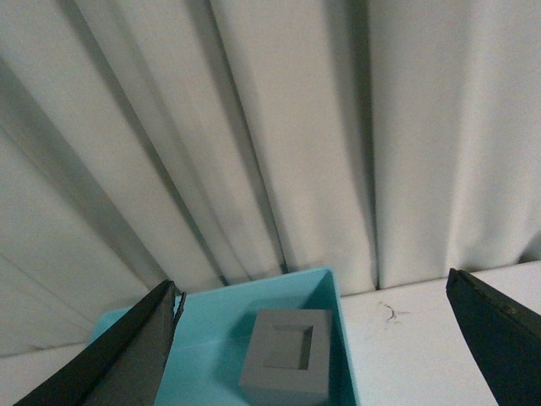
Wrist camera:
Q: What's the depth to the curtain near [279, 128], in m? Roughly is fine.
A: 0.29 meters
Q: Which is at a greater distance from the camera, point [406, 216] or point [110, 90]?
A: Point [406, 216]
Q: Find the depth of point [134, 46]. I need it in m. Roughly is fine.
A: 0.25 meters
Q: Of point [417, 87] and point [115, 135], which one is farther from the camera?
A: Point [115, 135]
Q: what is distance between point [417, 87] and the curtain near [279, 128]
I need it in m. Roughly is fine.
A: 0.11 meters
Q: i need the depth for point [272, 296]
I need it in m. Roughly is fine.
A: 0.42 meters
